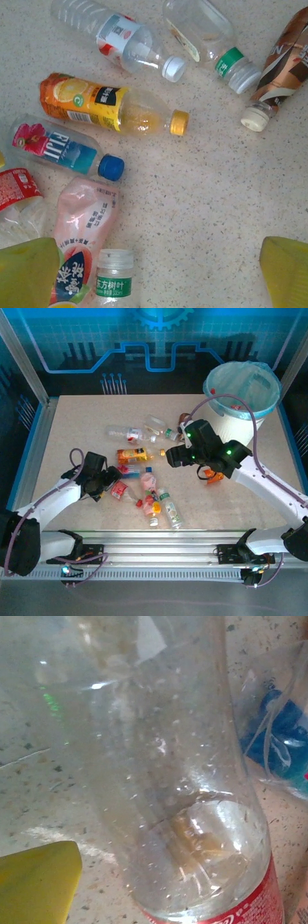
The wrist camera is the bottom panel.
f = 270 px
What three-part shift, in the hand's frame, reaches the red-label bottle near [204, 869]?

Right: 0.2 cm, then down: 0.4 cm, then back: 0.2 cm.

